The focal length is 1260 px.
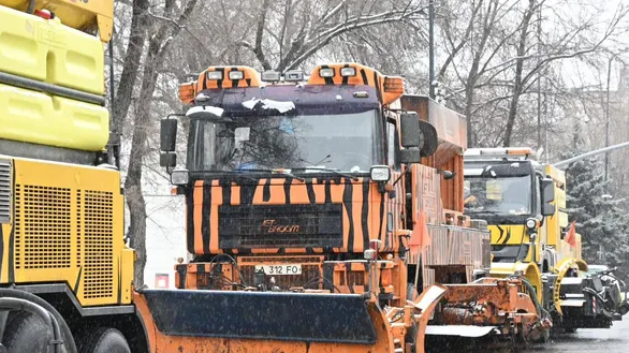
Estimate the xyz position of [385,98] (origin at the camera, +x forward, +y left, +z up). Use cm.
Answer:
(1322, -75, 82)

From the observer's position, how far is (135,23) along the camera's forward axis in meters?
20.3

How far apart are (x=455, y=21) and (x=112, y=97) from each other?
20487 mm

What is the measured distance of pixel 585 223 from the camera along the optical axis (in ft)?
177

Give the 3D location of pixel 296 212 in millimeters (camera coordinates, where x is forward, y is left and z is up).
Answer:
(13192, 185, -381)

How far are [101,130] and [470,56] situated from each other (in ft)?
102

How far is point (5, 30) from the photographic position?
7.11m

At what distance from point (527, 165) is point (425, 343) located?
747 cm

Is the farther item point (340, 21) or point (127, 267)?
point (340, 21)

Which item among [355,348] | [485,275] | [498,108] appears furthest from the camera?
[498,108]

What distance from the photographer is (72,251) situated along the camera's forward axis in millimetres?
7555

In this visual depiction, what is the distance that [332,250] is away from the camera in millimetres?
13145

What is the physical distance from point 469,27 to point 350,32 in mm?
8357

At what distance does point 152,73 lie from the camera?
2054cm

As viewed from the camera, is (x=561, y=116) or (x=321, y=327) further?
(x=561, y=116)

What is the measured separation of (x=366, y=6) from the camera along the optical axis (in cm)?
2640

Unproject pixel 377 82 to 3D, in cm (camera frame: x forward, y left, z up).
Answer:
(1313, -65, 98)

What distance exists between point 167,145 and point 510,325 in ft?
18.1

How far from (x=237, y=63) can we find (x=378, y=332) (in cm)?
1363

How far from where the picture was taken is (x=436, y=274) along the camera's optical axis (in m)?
15.4

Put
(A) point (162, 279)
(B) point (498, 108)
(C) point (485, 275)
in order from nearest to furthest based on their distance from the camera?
(C) point (485, 275) < (A) point (162, 279) < (B) point (498, 108)

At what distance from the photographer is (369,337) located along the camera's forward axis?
11843 mm

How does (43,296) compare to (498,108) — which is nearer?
(43,296)
